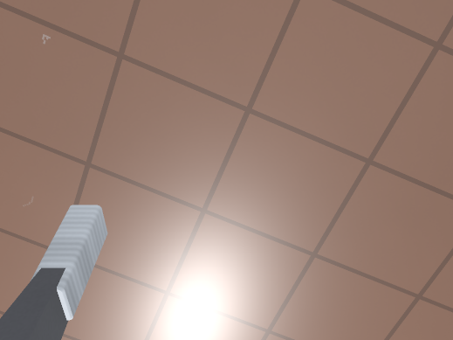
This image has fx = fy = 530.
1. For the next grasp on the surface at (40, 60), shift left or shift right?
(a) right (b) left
(b) left
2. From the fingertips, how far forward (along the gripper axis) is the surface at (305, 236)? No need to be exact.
1 inch
